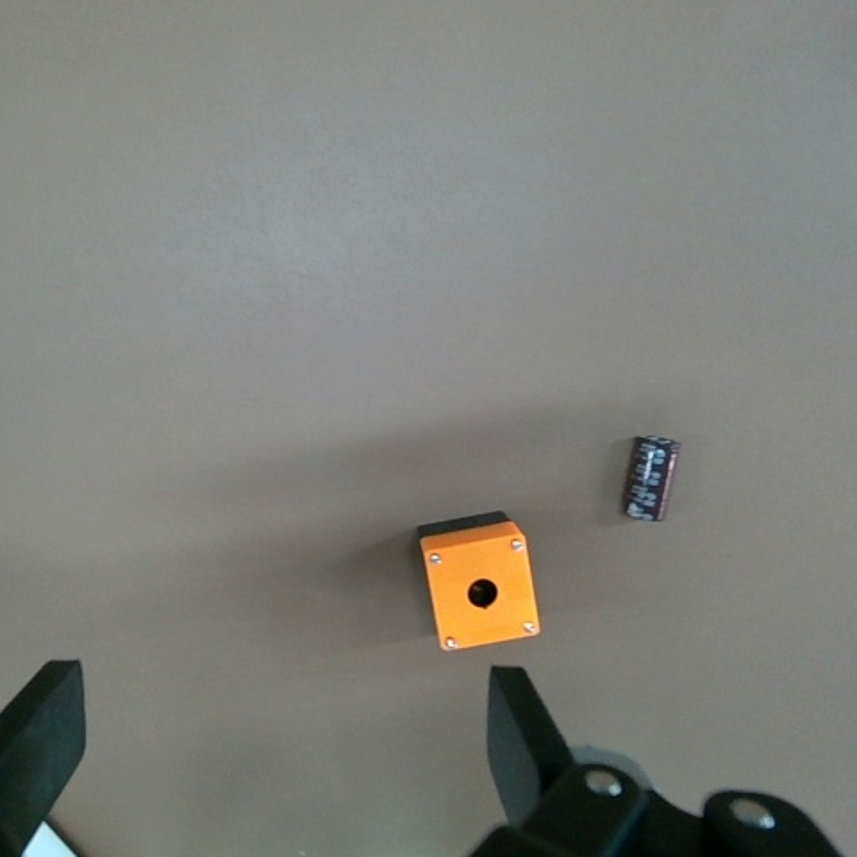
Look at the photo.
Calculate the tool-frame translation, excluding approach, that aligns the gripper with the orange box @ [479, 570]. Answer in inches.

It's 4.5 in right and 3.1 in down.

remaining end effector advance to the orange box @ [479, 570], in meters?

About 0.322 m.

